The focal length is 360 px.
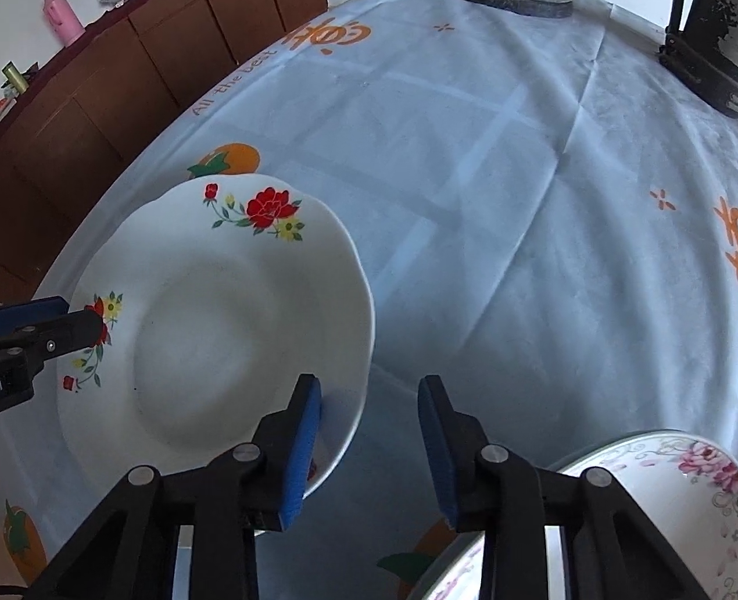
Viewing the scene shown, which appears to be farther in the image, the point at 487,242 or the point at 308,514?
the point at 487,242

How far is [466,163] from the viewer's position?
19.0cm

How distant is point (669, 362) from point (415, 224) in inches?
6.07

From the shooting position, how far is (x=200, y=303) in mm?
171

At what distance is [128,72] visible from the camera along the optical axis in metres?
1.098

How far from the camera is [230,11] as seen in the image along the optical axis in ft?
4.246

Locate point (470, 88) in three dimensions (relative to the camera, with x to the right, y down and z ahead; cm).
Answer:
(7.4, -15.3, 21.9)

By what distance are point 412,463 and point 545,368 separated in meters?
0.071

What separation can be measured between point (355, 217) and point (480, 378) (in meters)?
0.102

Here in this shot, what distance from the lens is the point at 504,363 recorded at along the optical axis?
146mm

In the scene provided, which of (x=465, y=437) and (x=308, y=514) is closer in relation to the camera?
(x=465, y=437)

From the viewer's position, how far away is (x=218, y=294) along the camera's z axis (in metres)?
0.171

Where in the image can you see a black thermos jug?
(730, 10)

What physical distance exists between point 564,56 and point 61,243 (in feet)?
6.498

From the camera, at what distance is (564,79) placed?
0.218 m

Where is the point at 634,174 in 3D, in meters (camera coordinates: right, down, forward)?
(0.174, -0.081, 0.175)

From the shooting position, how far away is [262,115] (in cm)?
23.2
